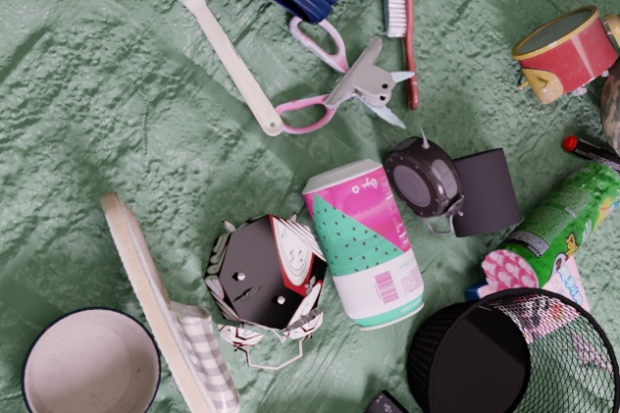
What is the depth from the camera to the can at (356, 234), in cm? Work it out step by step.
Edge pixels: (337, 167), (392, 324)
Physical span across the line of sight ≈ 17.4 cm
Span in the image = √((392 - 337)² + (324 - 167)²) = 166 px
Focal length ≈ 900 px
Depth = focal length × physical span / span in the image = 900 × 17.4 / 166 = 94.3 cm
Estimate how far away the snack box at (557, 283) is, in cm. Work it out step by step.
Edge pixels: (466, 291), (590, 310)
Physical span across the line of sight ≈ 15.1 cm
Span in the image = √((590 - 466)² + (310 - 291)²) = 125 px
Depth = focal length × physical span / span in the image = 900 × 15.1 / 125 = 108.7 cm
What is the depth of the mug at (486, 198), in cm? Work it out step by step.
Edge pixels: (488, 150), (488, 233)
Physical span across the line of sight ≈ 9.8 cm
Span in the image = 233 - 150 = 83 px
Depth = focal length × physical span / span in the image = 900 × 9.8 / 83 = 106.3 cm
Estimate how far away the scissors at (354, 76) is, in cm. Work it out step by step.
Edge pixels: (281, 128), (405, 127)
Physical span across the line of sight ≈ 13.5 cm
Span in the image = √((405 - 281)² + (128 - 127)²) = 124 px
Depth = focal length × physical span / span in the image = 900 × 13.5 / 124 = 98.0 cm
